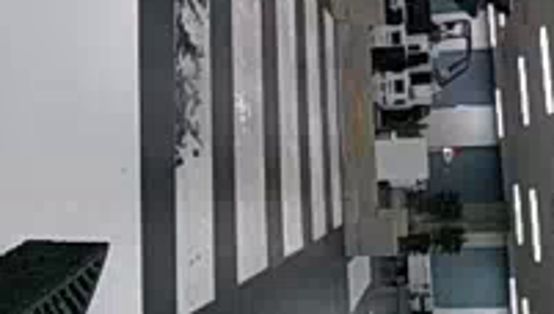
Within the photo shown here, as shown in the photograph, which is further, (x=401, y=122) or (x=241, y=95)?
(x=401, y=122)

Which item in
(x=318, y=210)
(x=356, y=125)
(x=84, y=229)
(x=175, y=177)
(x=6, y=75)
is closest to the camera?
(x=6, y=75)

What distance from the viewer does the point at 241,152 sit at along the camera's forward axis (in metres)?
3.334

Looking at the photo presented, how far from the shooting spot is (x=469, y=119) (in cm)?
1420.5

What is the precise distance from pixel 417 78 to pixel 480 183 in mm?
5526

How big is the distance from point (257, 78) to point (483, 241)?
1192.3 cm

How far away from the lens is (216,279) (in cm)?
295.8

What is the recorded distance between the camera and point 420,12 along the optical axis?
9655mm

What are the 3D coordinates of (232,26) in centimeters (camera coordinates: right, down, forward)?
(-24.1, -72.9, 328.7)

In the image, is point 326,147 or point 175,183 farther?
point 326,147

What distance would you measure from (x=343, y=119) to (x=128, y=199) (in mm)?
6202

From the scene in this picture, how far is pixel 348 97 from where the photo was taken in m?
6.984

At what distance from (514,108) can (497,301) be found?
16.343ft

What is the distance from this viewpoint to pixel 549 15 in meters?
7.630

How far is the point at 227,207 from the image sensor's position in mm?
3120

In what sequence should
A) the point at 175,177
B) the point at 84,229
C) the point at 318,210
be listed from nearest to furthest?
the point at 84,229 < the point at 175,177 < the point at 318,210

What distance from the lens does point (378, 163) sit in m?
8.791

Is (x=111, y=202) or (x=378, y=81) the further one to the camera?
(x=378, y=81)

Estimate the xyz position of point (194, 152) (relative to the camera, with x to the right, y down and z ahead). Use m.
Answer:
(-0.364, -0.025, 2.720)

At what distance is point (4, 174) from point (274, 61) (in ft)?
12.032

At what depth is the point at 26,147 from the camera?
49.7 centimetres

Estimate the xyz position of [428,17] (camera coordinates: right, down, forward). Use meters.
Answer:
(2.574, -2.362, 9.822)

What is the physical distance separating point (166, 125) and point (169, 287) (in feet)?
2.115
